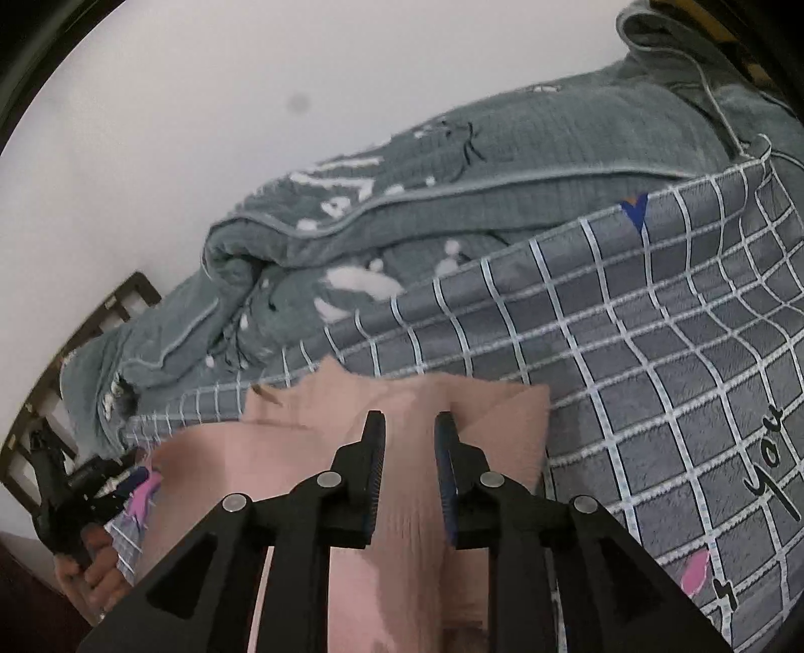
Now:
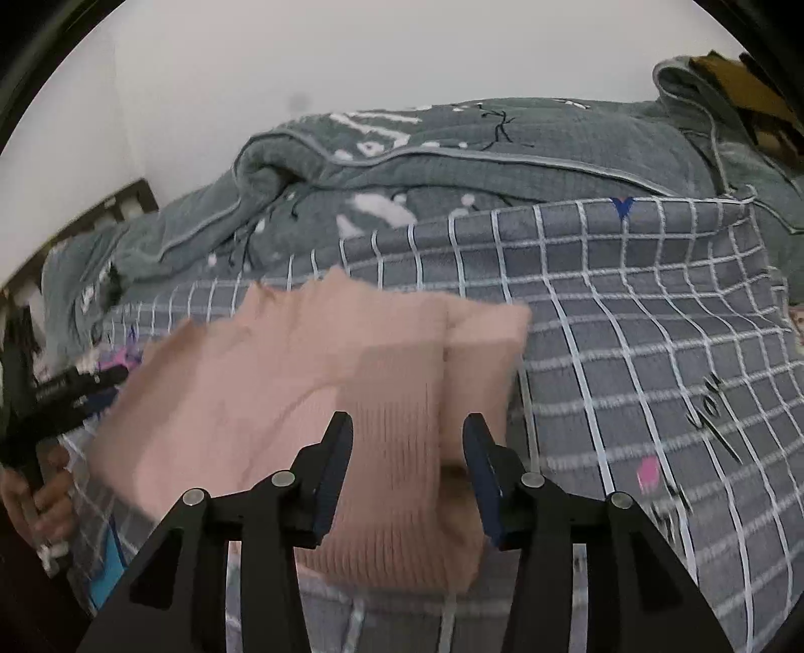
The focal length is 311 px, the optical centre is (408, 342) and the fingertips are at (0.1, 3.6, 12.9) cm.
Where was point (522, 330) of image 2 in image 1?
[542, 412]
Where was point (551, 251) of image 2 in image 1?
[563, 292]
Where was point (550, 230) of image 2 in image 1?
[556, 267]
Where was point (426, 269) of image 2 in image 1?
[424, 344]
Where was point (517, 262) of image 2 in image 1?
[524, 314]
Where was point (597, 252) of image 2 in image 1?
[617, 277]
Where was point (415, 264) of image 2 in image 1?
[410, 340]
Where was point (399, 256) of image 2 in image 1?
[390, 334]
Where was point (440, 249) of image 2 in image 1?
[433, 319]
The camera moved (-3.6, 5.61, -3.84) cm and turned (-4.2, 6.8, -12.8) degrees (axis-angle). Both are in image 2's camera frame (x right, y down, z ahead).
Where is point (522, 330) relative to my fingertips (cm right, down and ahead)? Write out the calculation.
In image 1: (542, 412)
Lens distortion: too large to triangulate
Depth by eye ≈ 20.7 cm
Right of the camera ≈ 8.0 cm
Down from the camera ≈ -0.9 cm
Offset = (right, down, depth) - fingertips = (8.0, -0.9, 20.7) - (0.1, 3.6, 12.9) = (7.9, -4.5, 7.8) cm
If I closed now, would that point be between the fingertips? no
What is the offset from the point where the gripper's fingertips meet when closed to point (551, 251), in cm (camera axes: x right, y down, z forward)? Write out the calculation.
In image 1: (563, 292)
Lens distortion: too large to triangulate
Depth by eye ≈ 26.4 cm
Right of the camera ≈ 13.6 cm
Down from the camera ≈ -8.6 cm
Offset = (right, down, depth) - fingertips = (13.6, -8.6, 26.4) - (0.1, 3.6, 12.9) = (13.5, -12.2, 13.5) cm
If I closed now, would that point be between the fingertips? no
